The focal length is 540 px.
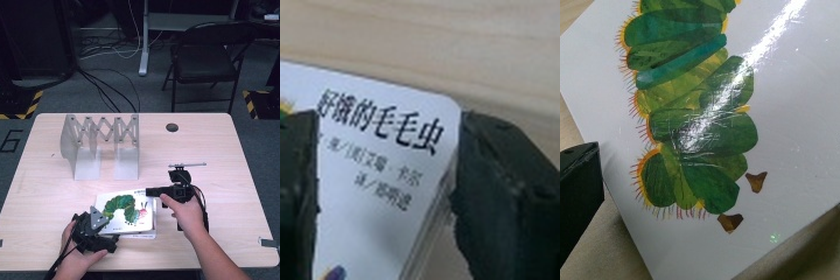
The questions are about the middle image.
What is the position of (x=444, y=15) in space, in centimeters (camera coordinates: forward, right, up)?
(21.2, 0.9, 4.8)

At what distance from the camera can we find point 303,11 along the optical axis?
0.810 ft

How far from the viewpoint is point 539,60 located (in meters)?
0.19

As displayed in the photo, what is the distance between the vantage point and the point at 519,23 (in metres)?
0.20

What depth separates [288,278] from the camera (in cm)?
7.5

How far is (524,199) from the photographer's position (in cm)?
7.5

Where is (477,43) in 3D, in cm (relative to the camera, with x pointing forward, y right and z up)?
(20.2, 2.0, 3.6)

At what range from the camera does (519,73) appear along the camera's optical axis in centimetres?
19.2

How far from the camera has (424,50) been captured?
8.31 inches

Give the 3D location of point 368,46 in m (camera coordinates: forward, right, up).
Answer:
(0.224, -0.022, 0.039)

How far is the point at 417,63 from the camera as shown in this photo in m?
0.21

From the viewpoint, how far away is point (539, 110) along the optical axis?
0.18 metres
